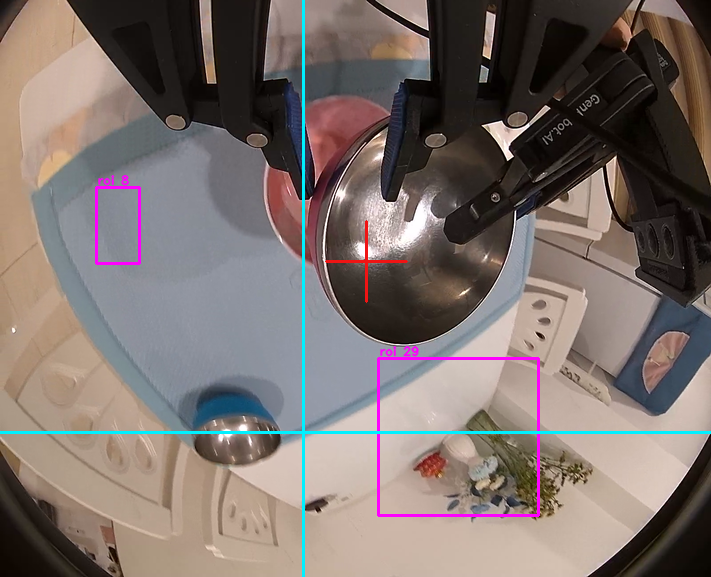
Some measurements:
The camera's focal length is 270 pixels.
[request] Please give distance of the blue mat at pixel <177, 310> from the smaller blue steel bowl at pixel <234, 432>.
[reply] 189 mm.
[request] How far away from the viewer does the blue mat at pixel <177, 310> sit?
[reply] 238 mm.
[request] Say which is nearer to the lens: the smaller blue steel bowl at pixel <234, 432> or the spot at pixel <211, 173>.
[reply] The spot at pixel <211, 173>.
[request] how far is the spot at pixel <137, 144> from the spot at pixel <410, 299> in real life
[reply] 258 mm.
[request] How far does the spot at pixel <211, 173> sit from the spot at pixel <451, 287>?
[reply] 219 mm.
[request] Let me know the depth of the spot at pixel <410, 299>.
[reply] 162 mm.
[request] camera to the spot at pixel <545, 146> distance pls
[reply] 76 mm.
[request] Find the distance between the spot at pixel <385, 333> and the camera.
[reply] 142 mm.
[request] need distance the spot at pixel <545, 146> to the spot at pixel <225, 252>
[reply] 261 mm.
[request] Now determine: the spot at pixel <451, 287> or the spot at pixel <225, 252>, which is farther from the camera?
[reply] The spot at pixel <225, 252>.
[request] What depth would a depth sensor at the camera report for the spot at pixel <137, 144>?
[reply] 169 mm.
